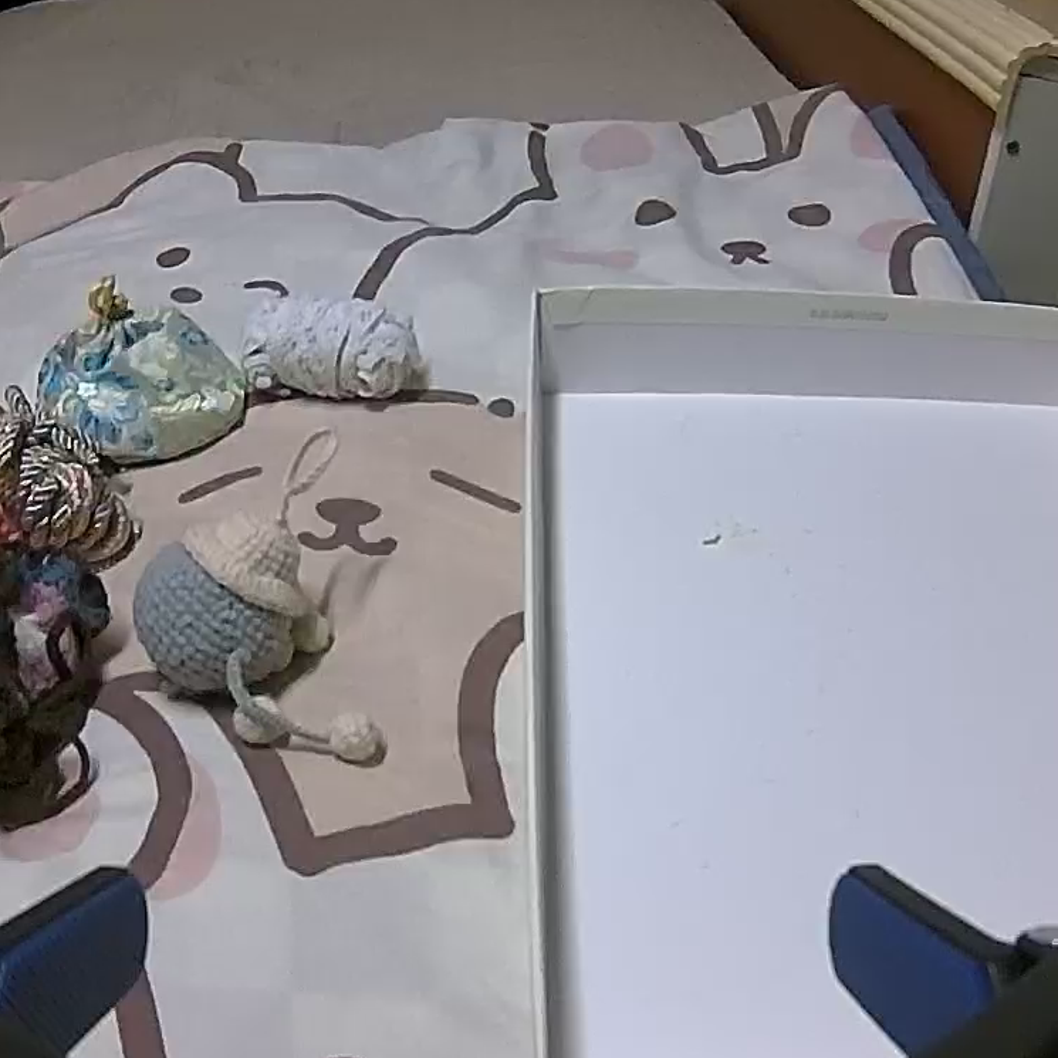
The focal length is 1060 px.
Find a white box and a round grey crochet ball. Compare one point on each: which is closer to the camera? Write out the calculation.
White box: at (936, 592), depth: about 35.3 cm
Round grey crochet ball: at (193, 624), depth: about 30.8 cm
Depths: 30.8 < 35.3
Closer to the camera: round grey crochet ball
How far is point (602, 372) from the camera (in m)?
0.430
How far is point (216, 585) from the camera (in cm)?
31.0
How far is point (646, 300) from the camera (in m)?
0.410
